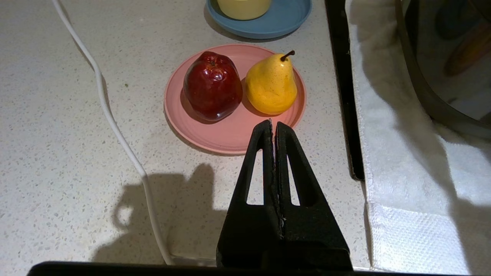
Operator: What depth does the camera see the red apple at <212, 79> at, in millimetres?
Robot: Roughly 289 mm.
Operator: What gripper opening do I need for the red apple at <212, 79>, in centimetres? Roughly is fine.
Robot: Roughly 7 cm.
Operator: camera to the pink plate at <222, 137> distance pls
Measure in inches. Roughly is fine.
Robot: Roughly 13 in.
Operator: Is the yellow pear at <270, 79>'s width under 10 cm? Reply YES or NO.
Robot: YES.
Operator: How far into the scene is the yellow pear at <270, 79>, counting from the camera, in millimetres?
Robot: Roughly 302 mm.
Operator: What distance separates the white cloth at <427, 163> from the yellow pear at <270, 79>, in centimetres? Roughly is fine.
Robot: Roughly 23 cm.
